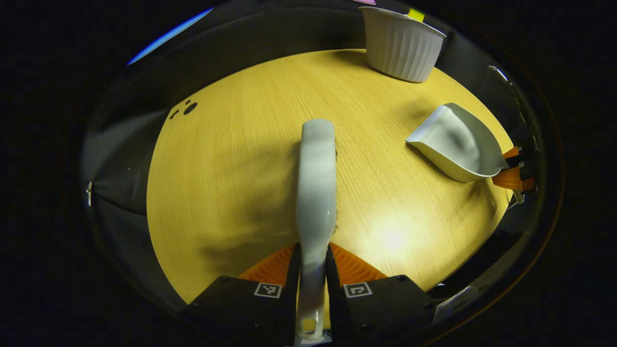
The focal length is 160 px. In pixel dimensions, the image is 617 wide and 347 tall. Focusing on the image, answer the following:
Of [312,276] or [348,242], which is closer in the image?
[312,276]

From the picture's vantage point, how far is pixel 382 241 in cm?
15.4

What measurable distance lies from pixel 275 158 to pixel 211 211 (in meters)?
0.13

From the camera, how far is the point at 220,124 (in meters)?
0.25

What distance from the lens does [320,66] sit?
0.28 metres

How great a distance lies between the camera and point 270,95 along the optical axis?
255 millimetres

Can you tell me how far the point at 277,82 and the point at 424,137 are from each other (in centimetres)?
30.9

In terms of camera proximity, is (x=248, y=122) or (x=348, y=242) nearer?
(x=348, y=242)

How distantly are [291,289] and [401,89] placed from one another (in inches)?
15.18

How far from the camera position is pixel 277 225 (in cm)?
17.6

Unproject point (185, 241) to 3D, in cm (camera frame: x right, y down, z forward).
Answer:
(-21.2, 12.7, 18.0)

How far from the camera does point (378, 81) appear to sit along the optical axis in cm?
24.2

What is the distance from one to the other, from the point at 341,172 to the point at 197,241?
0.25m

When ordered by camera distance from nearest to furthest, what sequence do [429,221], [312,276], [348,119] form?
[312,276]
[429,221]
[348,119]

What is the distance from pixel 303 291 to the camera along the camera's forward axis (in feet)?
0.32

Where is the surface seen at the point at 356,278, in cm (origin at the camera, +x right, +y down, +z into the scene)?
(3.2, 7.7, 7.7)

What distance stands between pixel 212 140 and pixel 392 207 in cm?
30.8

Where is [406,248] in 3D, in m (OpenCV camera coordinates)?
(0.123, 0.102, 0.145)

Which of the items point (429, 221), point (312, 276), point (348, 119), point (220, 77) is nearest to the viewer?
point (312, 276)

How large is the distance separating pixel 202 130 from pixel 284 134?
0.19 metres

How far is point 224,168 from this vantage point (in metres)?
0.21

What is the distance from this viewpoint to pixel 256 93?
263mm
